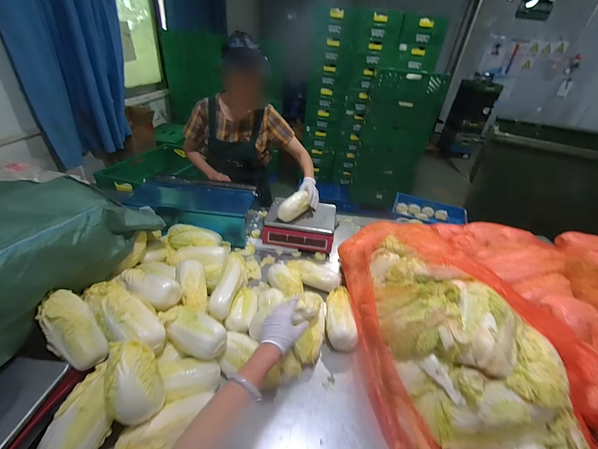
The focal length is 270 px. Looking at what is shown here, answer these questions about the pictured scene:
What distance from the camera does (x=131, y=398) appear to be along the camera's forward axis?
500mm

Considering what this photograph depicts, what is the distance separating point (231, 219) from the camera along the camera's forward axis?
3.697 ft

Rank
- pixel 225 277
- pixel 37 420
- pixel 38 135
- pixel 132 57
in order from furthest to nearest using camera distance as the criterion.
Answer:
pixel 132 57 → pixel 38 135 → pixel 225 277 → pixel 37 420

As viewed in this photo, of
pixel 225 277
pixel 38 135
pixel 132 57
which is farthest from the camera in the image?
pixel 132 57

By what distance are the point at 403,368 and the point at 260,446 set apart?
36.5 cm

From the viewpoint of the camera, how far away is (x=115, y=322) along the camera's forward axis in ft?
2.002

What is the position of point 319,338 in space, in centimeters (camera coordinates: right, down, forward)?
(5.7, 31.2, 72.8)

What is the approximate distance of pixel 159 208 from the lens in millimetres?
1029

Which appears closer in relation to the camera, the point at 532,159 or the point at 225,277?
the point at 225,277

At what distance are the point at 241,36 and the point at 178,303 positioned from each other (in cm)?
103.1

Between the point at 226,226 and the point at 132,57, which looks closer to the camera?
the point at 226,226

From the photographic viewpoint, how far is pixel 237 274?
83.2 cm

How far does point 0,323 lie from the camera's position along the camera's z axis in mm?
529

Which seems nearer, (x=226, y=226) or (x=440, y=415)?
(x=440, y=415)

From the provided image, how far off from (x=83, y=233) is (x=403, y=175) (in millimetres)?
2487

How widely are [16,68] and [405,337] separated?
2.030m

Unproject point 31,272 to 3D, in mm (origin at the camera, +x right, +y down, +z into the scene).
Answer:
(-575, 104, 571)

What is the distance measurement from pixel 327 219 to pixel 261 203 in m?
0.419

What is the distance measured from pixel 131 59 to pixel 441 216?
2930mm

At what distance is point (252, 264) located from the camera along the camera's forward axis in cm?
102.2

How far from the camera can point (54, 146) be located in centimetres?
153.2

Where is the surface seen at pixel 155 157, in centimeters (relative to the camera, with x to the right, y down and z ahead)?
(-96.5, -45.2, 179.1)

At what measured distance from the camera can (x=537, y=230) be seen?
182.9 cm
